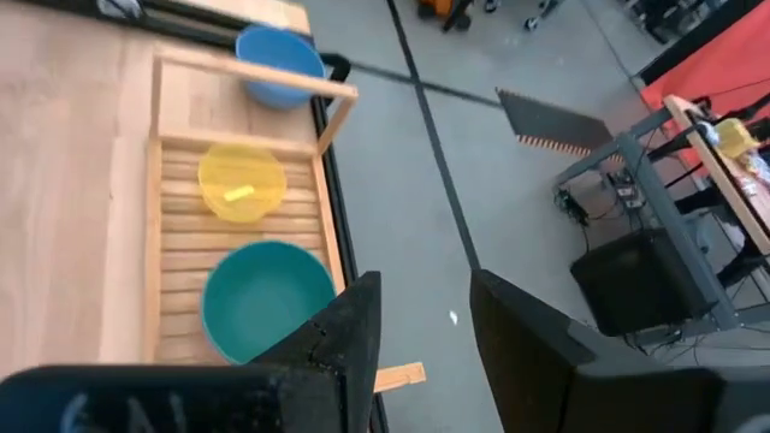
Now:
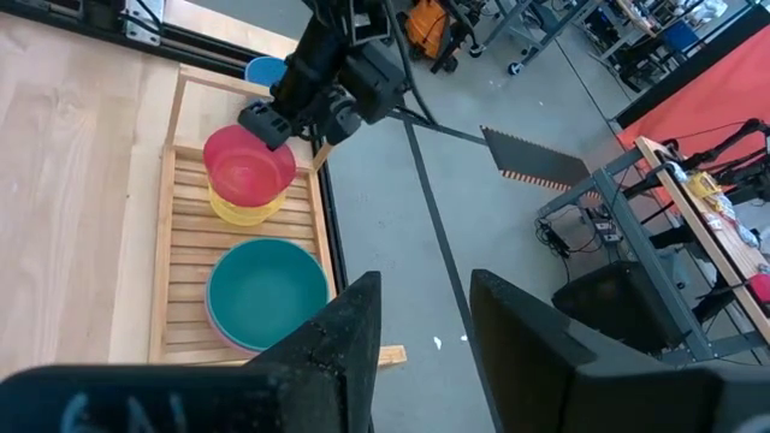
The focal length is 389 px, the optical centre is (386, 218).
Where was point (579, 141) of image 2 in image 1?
[599, 100]
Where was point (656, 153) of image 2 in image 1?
[686, 113]
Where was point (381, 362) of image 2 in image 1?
[398, 382]
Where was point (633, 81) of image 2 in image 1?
[659, 32]
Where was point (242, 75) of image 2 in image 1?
[233, 48]
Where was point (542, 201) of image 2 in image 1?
[560, 166]
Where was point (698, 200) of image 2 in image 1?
[731, 162]
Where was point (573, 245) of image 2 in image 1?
[593, 213]
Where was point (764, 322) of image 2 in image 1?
out of view
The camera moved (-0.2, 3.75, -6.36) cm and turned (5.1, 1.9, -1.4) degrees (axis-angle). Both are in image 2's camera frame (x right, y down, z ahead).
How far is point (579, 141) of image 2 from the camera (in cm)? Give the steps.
In image 1: (599, 100)
Lens distortion: small
Without the rotation = (599, 100) rotated by (-5.1, -1.9, 1.4) degrees = (580, 143)
Disparity in y = 143 − 141 = 2 px, too small to triangulate
Depth by eye ≈ 404.7 cm
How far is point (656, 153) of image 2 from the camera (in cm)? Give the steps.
In image 1: (686, 113)
Lens distortion: small
Without the rotation = (686, 113) rotated by (-5.1, -1.9, 1.4) degrees = (663, 158)
Disparity in x = 663 − 656 = 7 px, too small to triangulate
Depth by eye ≈ 225.0 cm
